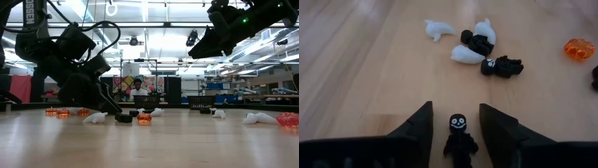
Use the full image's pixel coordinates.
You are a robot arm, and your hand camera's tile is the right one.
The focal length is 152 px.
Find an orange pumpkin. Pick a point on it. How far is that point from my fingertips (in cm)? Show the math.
Where the fingertips would meet: at (463, 111), depth ≈ 11.0 cm
Orange pumpkin: at (579, 48), depth ≈ 12.7 cm
Ahead = object depth − fingertip depth = 12.7 − 11.0 = 1.7 cm
Right of the fingertips ≈ 10.0 cm
Down from the fingertips ≈ -5.0 cm
Total distance = √(ahead² + right² + down²) = √(1.7² + 10.0² + (-5.0)²) = 11.3 cm
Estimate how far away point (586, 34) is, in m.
0.149
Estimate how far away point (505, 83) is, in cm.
11.2
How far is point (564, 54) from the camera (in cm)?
13.0
